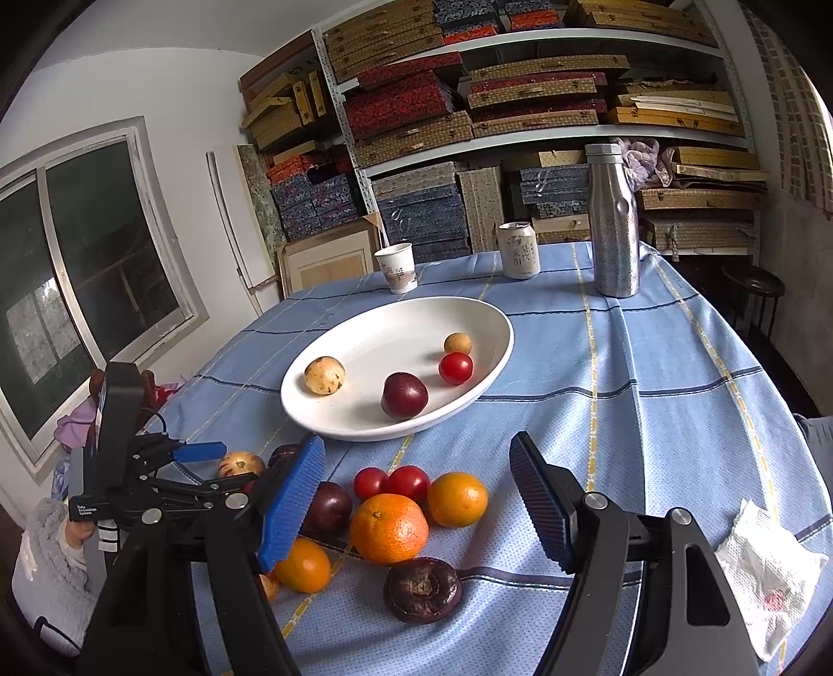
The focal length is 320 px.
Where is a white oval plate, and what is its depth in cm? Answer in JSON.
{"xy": [312, 410], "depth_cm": 31.6}
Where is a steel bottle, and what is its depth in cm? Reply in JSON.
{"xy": [615, 221], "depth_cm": 33.1}
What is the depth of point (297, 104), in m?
1.23
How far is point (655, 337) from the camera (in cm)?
28.3
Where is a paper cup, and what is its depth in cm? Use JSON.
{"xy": [396, 268], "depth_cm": 57.3}
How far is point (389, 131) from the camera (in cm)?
114.7
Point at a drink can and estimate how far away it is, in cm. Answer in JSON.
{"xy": [517, 249], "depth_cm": 47.7}
